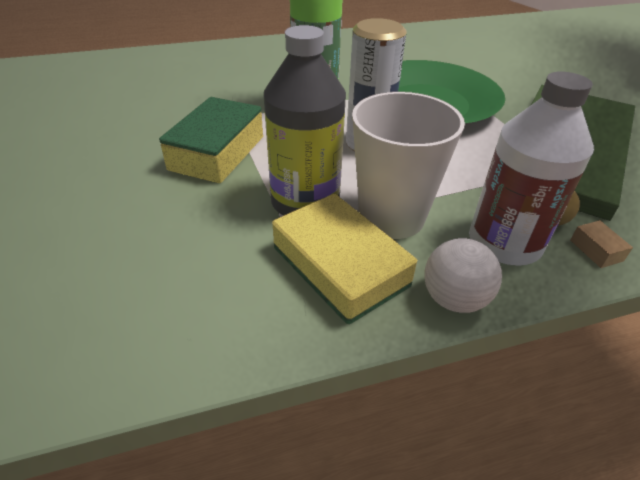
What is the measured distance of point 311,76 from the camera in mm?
361

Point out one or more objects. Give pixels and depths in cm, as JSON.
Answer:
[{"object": "can", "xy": [374, 63], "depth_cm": 45.2}]

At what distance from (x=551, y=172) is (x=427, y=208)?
10.5cm

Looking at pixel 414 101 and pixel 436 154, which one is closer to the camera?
pixel 436 154

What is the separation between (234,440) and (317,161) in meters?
0.901

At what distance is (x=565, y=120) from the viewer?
326mm

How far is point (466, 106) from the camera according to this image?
2.005ft

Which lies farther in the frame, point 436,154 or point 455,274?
point 436,154

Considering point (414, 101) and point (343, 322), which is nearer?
point (343, 322)

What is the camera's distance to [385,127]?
422 millimetres

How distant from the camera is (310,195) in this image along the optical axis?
42.1 centimetres

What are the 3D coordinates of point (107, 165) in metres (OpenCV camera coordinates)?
(-0.233, -0.082, 0.504)

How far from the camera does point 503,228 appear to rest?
0.383 m

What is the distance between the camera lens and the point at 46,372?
31.9 centimetres

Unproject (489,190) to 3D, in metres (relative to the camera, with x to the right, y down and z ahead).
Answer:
(0.141, -0.041, 0.382)

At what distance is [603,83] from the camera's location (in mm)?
682

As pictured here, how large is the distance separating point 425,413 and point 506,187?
923 millimetres

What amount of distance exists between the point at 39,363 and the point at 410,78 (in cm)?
56.9
